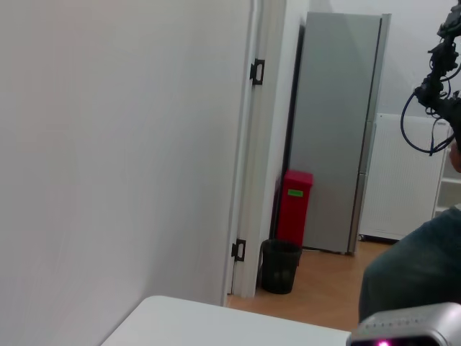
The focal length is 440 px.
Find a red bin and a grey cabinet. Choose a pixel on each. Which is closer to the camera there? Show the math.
Red bin: at (294, 205), depth ≈ 291.5 cm
Grey cabinet: at (338, 130), depth ≈ 321.4 cm
Comparison: 291.5 < 321.4
Answer: red bin
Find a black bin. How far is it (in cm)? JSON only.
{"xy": [279, 266], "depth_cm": 253.0}
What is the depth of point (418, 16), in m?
3.44
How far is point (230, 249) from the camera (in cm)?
154.9
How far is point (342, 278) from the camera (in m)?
2.91
